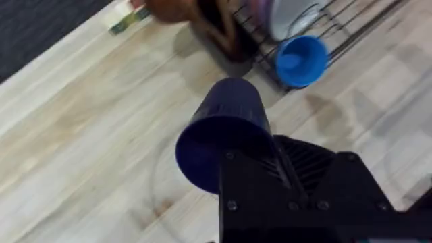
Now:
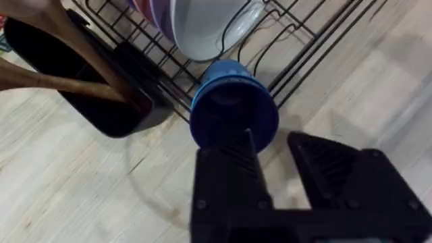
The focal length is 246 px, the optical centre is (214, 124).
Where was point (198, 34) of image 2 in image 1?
[277, 22]
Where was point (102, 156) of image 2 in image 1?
[192, 98]
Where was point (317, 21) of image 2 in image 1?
[351, 28]
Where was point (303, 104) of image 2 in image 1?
[336, 81]
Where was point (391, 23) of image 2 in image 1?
[400, 37]
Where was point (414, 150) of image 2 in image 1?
[412, 124]
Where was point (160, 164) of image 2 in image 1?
hidden
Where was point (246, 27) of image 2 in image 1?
[303, 25]
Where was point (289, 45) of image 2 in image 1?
[330, 41]
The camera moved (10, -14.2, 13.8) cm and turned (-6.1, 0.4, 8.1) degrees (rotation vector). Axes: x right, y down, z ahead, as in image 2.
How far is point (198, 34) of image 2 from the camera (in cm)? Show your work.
Match in image 1: (277, 22)
Lens distortion: small
Corrected for the turn = (277, 22) rotated by (6.1, -0.4, -8.1) degrees = (261, -18)
Shift in x = 261 − 198 = 63 px
Pixels from centre = 261 − 214 = 47 px
Depth = (focal length × move right − pixels from centre × move ahead) ÷ shift = (246 × 10 − 47 × 13.8) ÷ 63 = (2460 − 648.6) ÷ 63 = 1811.4 ÷ 63 = 28.8 cm
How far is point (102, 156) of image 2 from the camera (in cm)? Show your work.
Match in image 1: (192, 98)
Lens distortion: small
Corrected for the turn = (192, 98) rotated by (6.1, -0.4, -8.1) degrees = (185, 75)
Shift in x = 185 − 102 = 83 px
Pixels from centre = 185 − 214 = -29 px
Depth = (focal length × move right − pixels from centre × move ahead) ÷ shift = (246 × 10 − (-29) × 13.8) ÷ 83 = (2460 − (-400.2)) ÷ 83 = 2860.2 ÷ 83 = 34.5 cm
